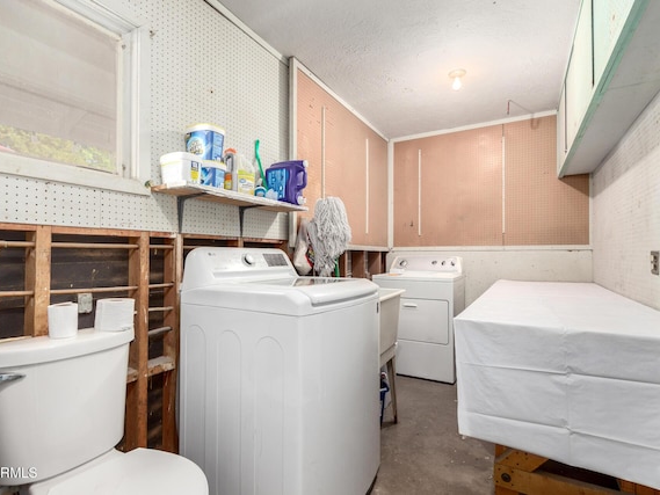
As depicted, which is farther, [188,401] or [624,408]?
[188,401]

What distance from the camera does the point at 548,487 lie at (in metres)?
1.27

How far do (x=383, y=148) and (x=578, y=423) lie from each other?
11.0 ft

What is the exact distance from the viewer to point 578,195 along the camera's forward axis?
126 inches

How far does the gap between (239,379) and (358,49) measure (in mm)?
2158

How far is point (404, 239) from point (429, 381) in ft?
5.32

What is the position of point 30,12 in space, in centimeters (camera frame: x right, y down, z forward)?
(-112, -88, 123)

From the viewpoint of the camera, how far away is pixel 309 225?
7.54ft

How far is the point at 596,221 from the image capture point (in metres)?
2.97

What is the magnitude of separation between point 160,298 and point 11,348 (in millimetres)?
677

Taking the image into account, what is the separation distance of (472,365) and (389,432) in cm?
127

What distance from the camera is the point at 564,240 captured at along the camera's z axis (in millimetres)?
3270

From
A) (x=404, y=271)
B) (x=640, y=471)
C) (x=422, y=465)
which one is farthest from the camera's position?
(x=404, y=271)

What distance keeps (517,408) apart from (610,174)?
7.32ft

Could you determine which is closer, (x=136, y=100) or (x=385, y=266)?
(x=136, y=100)

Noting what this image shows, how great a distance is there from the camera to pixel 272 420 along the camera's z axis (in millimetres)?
1207

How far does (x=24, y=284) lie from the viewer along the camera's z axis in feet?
3.93

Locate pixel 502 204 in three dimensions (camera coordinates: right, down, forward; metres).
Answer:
(1.80, -0.45, 3.50)

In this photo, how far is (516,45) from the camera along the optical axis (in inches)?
86.5

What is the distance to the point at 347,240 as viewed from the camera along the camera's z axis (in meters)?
2.25

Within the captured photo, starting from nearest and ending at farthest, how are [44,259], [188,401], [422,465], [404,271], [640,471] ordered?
1. [640,471]
2. [44,259]
3. [188,401]
4. [422,465]
5. [404,271]

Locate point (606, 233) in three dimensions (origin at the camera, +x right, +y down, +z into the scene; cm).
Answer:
(213, -11, 261)

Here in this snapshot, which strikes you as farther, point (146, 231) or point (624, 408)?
point (146, 231)
